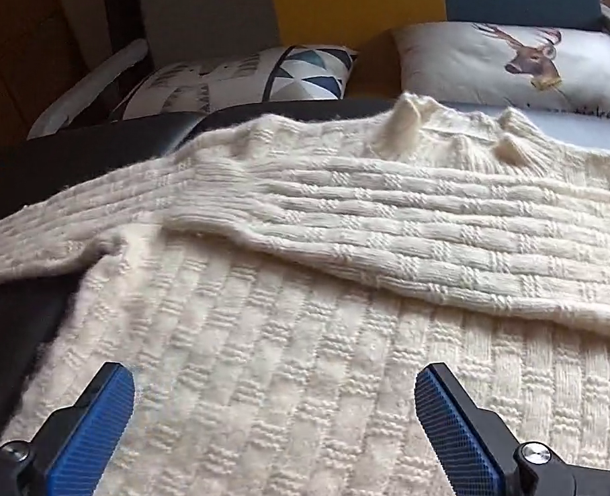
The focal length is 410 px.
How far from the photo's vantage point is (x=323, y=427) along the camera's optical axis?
16.4cm

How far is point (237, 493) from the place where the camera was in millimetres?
146

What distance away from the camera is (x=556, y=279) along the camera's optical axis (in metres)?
0.19

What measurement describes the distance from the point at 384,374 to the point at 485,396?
0.156 ft

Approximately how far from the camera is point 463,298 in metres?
0.20

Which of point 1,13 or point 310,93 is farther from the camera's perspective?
point 1,13

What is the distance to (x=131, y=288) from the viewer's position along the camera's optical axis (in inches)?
9.40

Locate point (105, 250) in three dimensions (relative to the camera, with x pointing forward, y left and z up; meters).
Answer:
(0.265, 0.138, -0.002)

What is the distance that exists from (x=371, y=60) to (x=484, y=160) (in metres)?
0.63

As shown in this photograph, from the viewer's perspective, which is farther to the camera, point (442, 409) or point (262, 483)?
point (262, 483)

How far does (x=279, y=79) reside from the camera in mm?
687

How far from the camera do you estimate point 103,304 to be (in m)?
0.23

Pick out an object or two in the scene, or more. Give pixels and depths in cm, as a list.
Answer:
- cream knit sweater (341, 352): 19.2 cm

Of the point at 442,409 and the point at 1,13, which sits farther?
the point at 1,13

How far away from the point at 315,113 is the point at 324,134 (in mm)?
81

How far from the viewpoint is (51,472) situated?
58 millimetres

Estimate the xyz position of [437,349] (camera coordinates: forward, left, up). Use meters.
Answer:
(0.185, -0.063, -0.048)

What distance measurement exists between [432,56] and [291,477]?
70.0 centimetres
